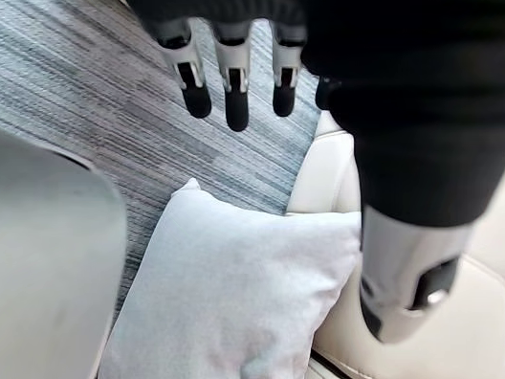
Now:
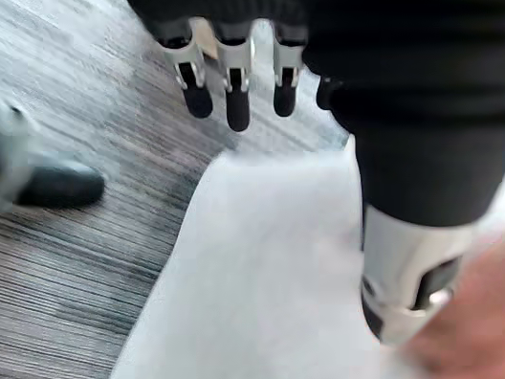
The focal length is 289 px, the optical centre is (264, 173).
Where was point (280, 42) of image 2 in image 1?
on the gripper
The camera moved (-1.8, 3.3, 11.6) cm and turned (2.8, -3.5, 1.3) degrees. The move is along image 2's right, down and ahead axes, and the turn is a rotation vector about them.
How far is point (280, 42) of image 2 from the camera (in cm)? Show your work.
Same point in image 1: it moves with the camera, so can't triangulate
Depth ≈ 14.9 cm
